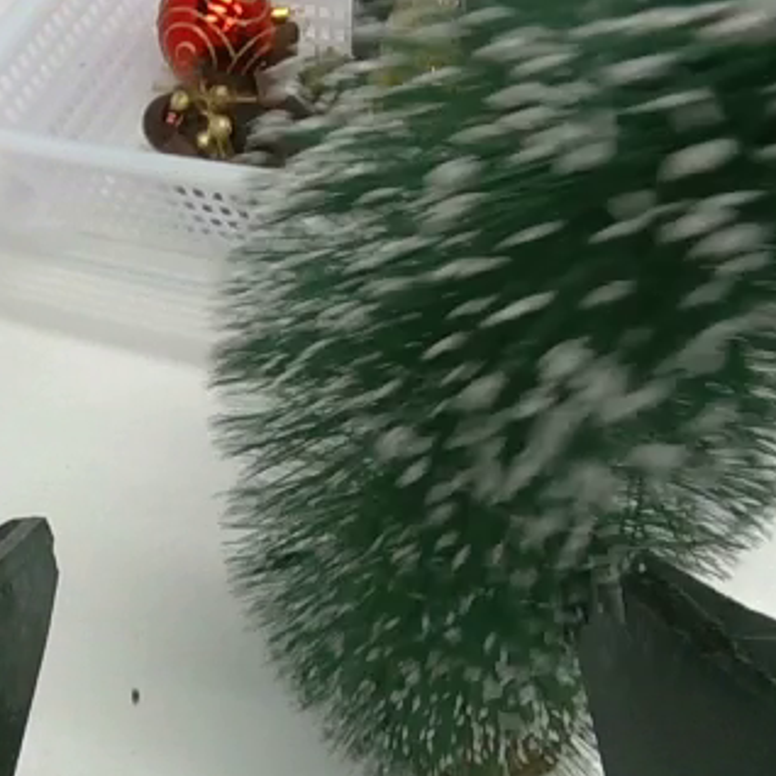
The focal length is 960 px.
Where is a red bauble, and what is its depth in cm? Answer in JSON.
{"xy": [218, 18], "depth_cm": 58.3}
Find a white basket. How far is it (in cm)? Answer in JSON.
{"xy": [54, 91], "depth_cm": 57.0}
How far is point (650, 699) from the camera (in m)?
0.112
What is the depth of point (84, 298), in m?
0.556
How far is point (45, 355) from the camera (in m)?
0.535
